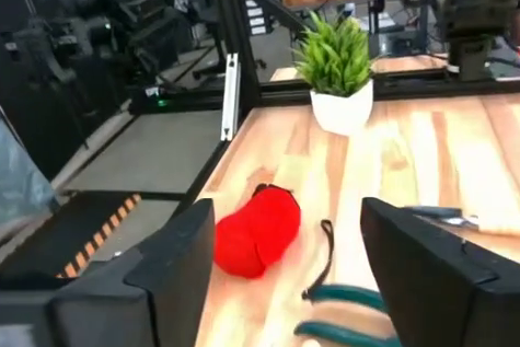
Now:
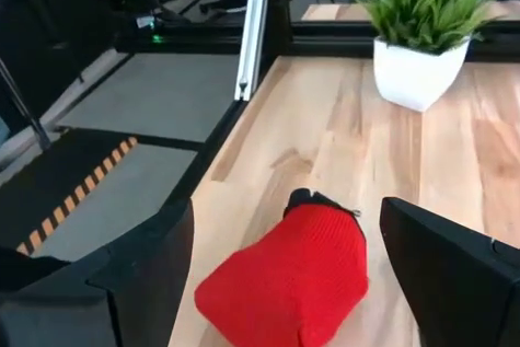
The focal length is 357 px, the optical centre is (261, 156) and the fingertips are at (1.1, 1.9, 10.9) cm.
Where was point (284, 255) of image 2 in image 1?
[250, 215]
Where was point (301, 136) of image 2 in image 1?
[268, 159]
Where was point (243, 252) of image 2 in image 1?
[228, 219]
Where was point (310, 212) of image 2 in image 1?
[266, 193]
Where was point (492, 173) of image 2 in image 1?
[388, 168]
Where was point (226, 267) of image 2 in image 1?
[218, 226]
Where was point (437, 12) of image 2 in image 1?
[341, 71]
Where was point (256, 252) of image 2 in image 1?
[236, 217]
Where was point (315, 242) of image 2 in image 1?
[268, 207]
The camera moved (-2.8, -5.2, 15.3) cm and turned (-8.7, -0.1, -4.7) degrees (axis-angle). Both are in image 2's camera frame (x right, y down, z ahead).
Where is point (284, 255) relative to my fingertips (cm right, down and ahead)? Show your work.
Same point in image 1: (250, 215)
Lens distortion: small
Corrected for the turn = (250, 215) rotated by (8.7, 0.1, 4.7) degrees = (248, 159)
Shift in y = 159 − 255 = -96 px
Pixels from centre = 159 − 156 = 3 px
Depth = (focal length × move down − pixels from centre × move ahead) / shift = (357 × (-5.2) − 3 × 15.3) / (-96) = (-1856.4 − 45.9) / (-96) = -1902.3 / (-96) = 19.8 cm
Right of the camera = (x − centre x) × depth / focal length = (284 − 261) × 19.8 / 357 = 1.3 cm
Down from the camera = (y − centre y) × depth / focal length = (255 − 156) × 19.8 / 357 = 5.5 cm
From the fingertips = (right, down, depth) − fingertips = (1.3, 5.5, 19.8) − (1.1, 1.9, 10.9) = (0.2, 3.6, 8.9) cm
If I closed now, would that point be between the fingertips? no
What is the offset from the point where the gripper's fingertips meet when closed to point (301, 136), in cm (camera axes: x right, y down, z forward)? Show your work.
Same point in image 1: (268, 159)
Lens distortion: small
Corrected for the turn = (268, 159) rotated by (8.7, 0.1, 4.7) degrees = (271, 105)
Shift in y = 105 − 136 = -31 px
Pixels from centre = 105 − 156 = -51 px
Depth = (focal length × move down − pixels from centre × move ahead) / shift = (357 × (-5.2) − (-51) × 15.3) / (-31) = (-1856.4 − (-780.3)) / (-31) = -1076.1 / (-31) = 34.7 cm
Right of the camera = (x − centre x) × depth / focal length = (301 − 261) × 34.7 / 357 = 3.9 cm
Down from the camera = (y − centre y) × depth / focal length = (136 − 156) × 34.7 / 357 = -1.9 cm
From the fingertips = (right, down, depth) − fingertips = (3.9, -1.9, 34.7) − (1.1, 1.9, 10.9) = (2.8, -3.8, 23.8) cm
If I closed now, would that point be between the fingertips? no
